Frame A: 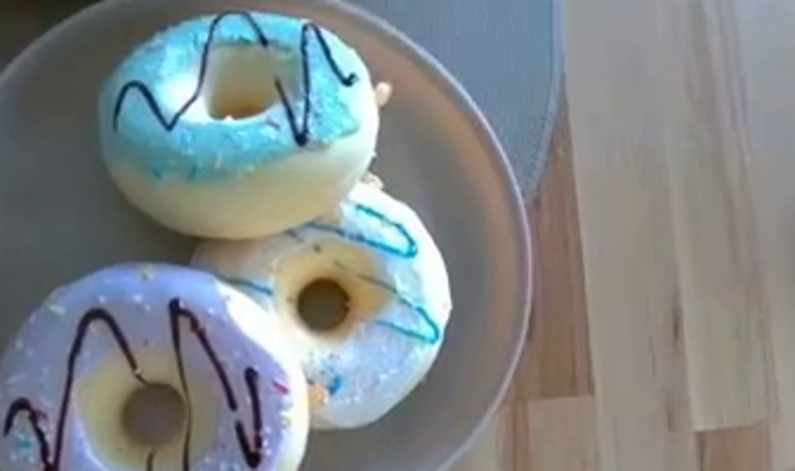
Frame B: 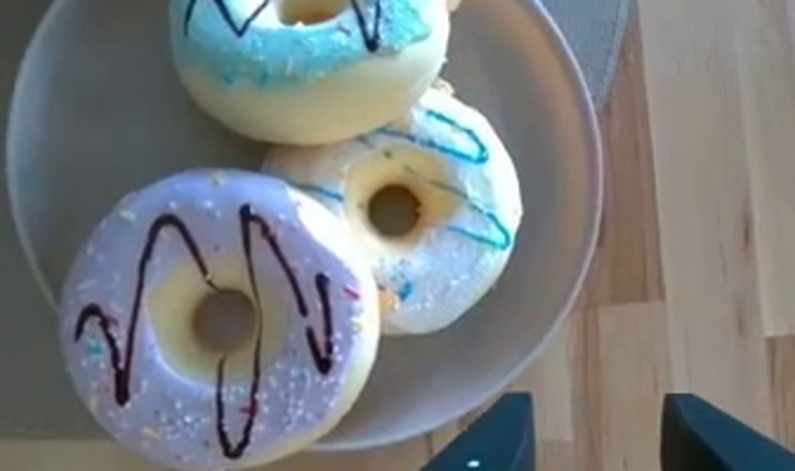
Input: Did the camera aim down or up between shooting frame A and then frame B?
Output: down
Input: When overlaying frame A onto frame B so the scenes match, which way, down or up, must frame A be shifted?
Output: up
